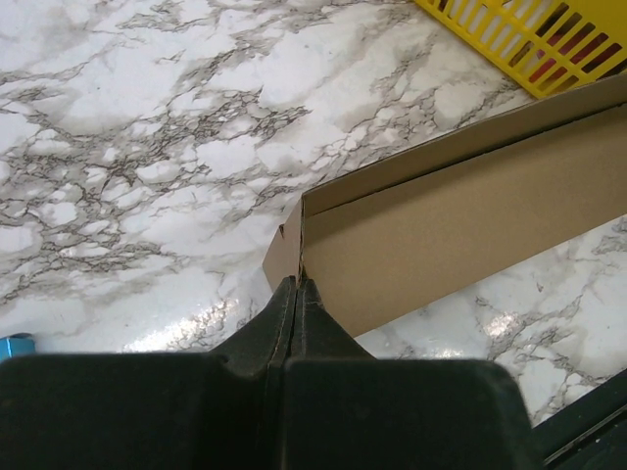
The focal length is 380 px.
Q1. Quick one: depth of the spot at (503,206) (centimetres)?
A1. approx. 20.1 centimetres

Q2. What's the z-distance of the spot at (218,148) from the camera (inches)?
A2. approx. 15.0 inches

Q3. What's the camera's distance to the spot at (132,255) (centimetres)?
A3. approx. 34.4 centimetres

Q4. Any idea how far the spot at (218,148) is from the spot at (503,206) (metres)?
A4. approx. 0.275 metres

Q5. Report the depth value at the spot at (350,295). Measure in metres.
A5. approx. 0.189 metres

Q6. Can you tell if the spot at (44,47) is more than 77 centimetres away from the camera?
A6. no

